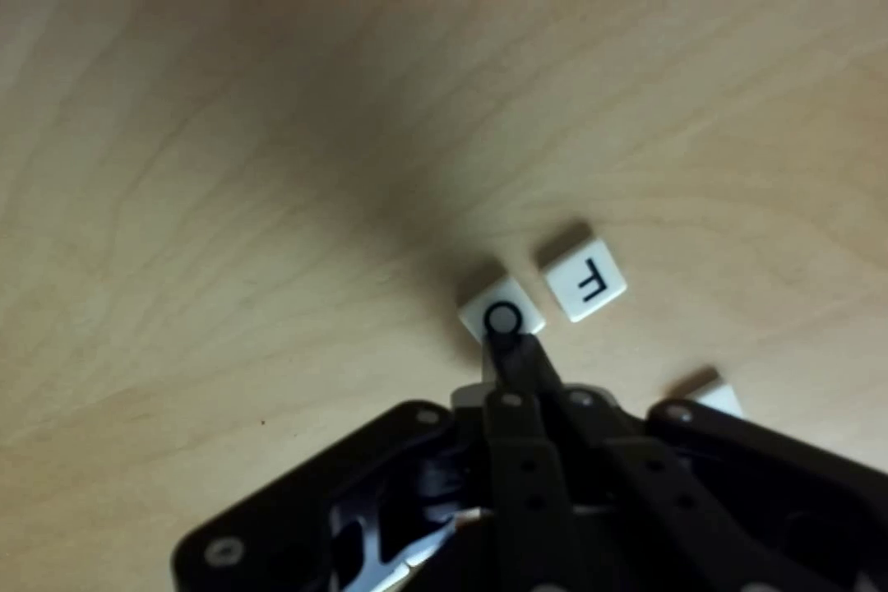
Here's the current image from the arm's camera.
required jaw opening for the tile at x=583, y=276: 1.9 centimeters
